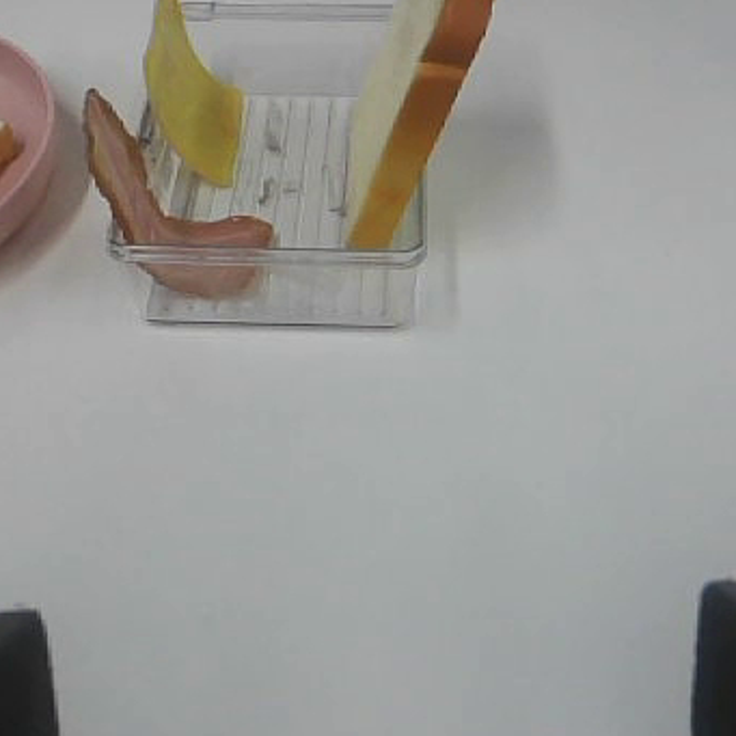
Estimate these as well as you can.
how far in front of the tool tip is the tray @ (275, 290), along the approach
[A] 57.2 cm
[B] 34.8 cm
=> B
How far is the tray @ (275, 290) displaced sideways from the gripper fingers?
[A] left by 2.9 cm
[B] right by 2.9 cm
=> A
